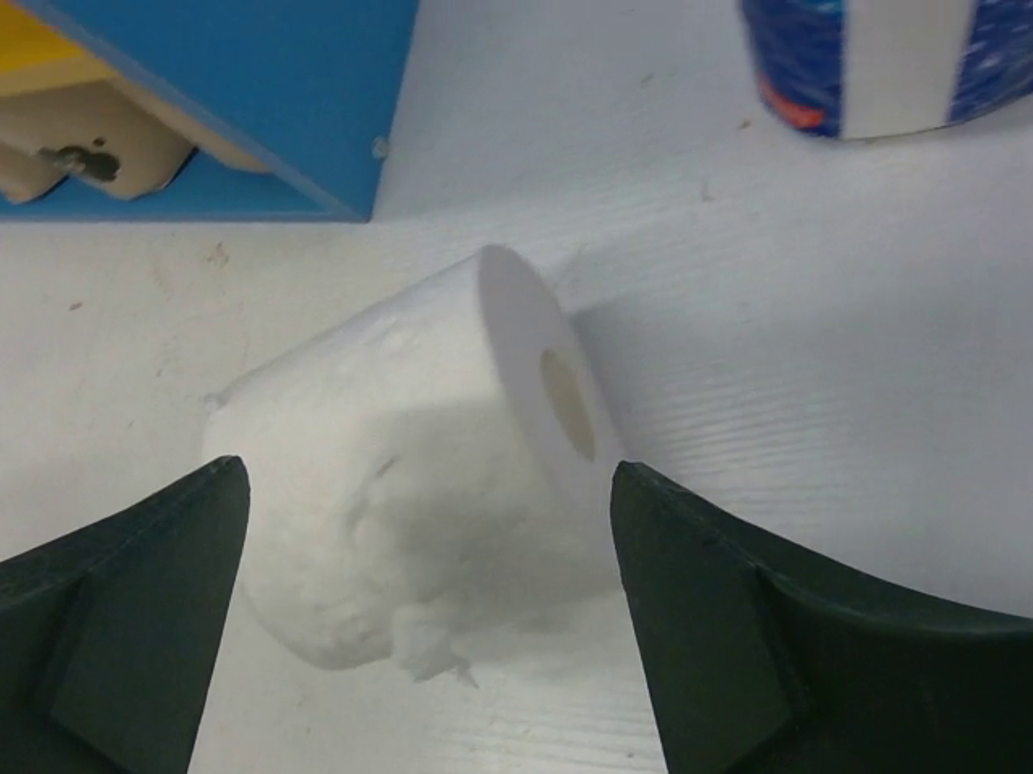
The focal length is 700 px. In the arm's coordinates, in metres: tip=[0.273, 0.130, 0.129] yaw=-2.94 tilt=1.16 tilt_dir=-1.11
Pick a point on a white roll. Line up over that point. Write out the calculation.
White roll: pixel (420, 434)
Spot straight below the gripper: (483, 481)
Error right in the picture ≈ -0.015 m
Error up in the picture ≈ 0.012 m
Picture right, in the arm's axes = (cos(yaw), sin(yaw)) = (cos(-2.94), sin(-2.94)) = (-0.980, -0.200)
Picture up, in the arm's axes = (-sin(yaw), cos(yaw)) = (0.200, -0.980)
Move = error right × picture right + error up × picture up = -0.015 × (-0.980, -0.200) + 0.012 × (0.200, -0.980) = (0.017, -0.009) m
Goal = tip + move = (0.273, 0.130) + (0.017, -0.009) = (0.290, 0.121) m
Distance to move = √(0.017² + (-0.009)²) = 0.019 m
Lined up already (within 0.02 m)? 0.019 < 0.02, so yes
